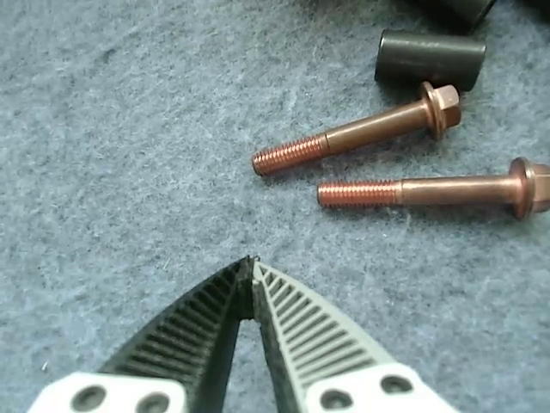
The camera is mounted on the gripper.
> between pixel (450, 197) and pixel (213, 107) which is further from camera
pixel (213, 107)
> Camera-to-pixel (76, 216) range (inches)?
6.6 inches
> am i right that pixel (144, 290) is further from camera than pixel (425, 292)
yes
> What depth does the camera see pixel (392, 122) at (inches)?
5.4 inches
